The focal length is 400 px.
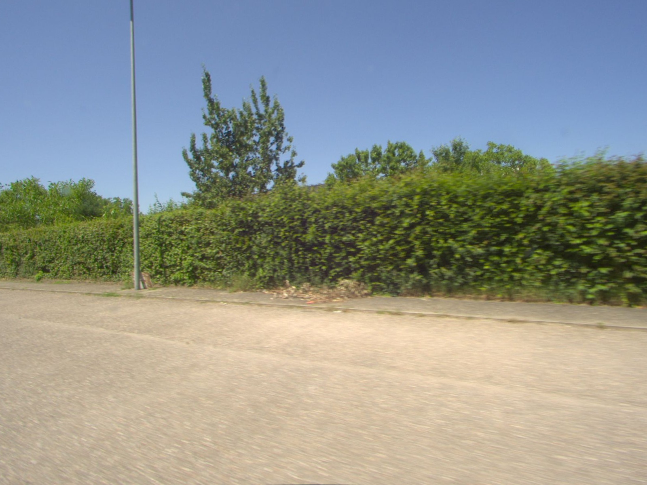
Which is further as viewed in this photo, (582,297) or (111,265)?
(111,265)

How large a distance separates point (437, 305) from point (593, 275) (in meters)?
2.53

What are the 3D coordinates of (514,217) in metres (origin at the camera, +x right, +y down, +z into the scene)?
(3.43, -0.42, 7.23)

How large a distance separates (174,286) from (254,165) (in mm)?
4607

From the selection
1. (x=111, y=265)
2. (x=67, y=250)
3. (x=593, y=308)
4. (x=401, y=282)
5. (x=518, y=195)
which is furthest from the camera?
(x=67, y=250)

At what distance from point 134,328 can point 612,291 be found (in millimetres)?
7892

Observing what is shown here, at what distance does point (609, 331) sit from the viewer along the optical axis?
5259 millimetres

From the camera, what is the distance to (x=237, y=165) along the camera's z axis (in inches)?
533

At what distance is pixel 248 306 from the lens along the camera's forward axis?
8.28 m

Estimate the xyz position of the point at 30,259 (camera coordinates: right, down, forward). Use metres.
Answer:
(-12.53, 0.71, 16.57)

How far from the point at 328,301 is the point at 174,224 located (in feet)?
20.4

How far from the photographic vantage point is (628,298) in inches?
255

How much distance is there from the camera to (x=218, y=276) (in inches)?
427

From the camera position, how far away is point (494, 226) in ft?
24.9

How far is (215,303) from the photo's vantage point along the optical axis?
8.73m

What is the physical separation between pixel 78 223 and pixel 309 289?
12.5 m

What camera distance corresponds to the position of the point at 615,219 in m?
6.45

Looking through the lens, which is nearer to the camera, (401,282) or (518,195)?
(518,195)

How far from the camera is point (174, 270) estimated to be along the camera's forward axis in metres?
11.8

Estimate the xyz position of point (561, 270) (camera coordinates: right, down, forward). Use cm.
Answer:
(407, 47, 693)

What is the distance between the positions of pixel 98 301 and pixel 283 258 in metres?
5.13

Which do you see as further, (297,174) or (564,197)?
(297,174)

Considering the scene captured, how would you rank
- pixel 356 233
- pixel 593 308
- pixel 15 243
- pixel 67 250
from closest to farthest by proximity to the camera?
pixel 593 308, pixel 356 233, pixel 67 250, pixel 15 243
